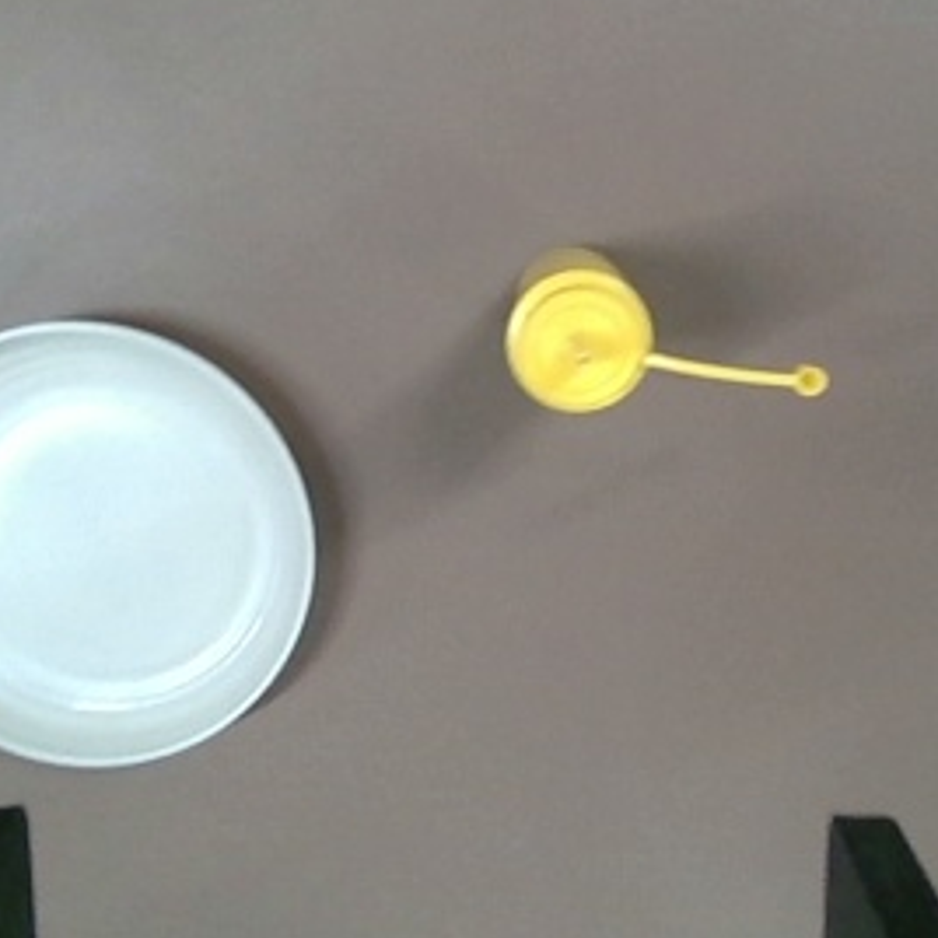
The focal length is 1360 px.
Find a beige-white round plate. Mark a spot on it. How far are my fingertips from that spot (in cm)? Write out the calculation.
Where the fingertips would meet: at (444, 849), depth ≈ 16.4 cm
Beige-white round plate: at (85, 523), depth ≈ 59.7 cm
Forward = object depth - fingertip depth = 59.7 - 16.4 = 43.3 cm
Right of the fingertips ≈ -18.7 cm
Down from the fingertips ≈ 1.4 cm
Total distance = sqrt(forward^2 + right^2 + down^2) = sqrt(43.3^2 + (-18.7)^2 + 1.4^2) = 47.2 cm
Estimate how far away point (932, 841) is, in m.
0.628
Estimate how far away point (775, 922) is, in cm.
63.4
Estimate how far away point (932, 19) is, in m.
0.571
